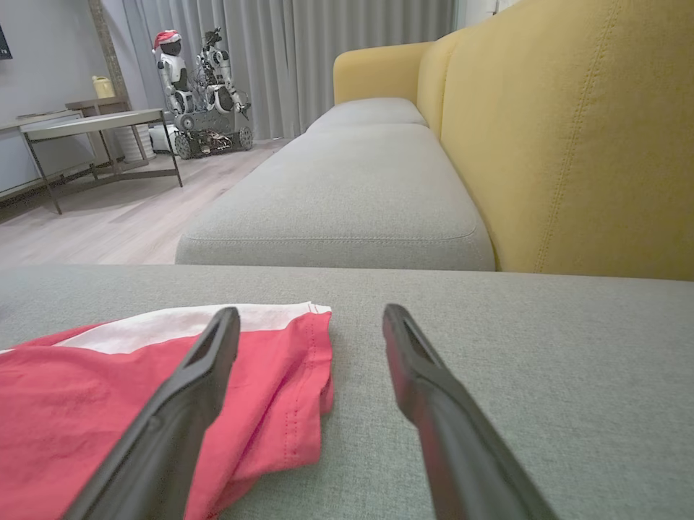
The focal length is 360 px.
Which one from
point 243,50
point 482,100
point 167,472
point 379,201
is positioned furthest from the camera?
point 243,50

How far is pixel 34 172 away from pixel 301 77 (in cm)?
239.9

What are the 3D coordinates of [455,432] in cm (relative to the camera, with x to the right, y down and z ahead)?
(2.1, 3.3, 6.8)

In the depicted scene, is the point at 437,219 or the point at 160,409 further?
the point at 437,219

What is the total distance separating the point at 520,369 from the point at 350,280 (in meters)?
0.18

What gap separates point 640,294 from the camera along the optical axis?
0.34m

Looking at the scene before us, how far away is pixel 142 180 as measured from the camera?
96.89 inches

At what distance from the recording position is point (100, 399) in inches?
7.43

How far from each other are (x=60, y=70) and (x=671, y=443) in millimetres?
3728

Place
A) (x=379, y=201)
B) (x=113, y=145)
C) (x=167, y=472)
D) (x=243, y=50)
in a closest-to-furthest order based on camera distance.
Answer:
1. (x=167, y=472)
2. (x=379, y=201)
3. (x=113, y=145)
4. (x=243, y=50)

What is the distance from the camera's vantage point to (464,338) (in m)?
0.28

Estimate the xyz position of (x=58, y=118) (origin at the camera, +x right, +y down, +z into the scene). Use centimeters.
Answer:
(-197.5, -98.6, 227.0)

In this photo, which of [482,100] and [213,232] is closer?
[213,232]

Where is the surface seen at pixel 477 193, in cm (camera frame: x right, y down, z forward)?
(25.6, -12.9, 75.0)

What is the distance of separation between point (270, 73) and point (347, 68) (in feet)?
3.78

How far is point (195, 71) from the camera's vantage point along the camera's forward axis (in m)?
3.38

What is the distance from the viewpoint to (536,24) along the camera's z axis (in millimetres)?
557

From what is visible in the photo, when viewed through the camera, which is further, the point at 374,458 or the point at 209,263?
the point at 209,263

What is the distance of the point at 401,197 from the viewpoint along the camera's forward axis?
2.148 feet

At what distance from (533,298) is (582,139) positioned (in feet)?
0.75

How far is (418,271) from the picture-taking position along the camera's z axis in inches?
15.87

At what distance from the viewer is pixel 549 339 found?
10.85 inches

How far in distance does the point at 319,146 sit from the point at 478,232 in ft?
2.12
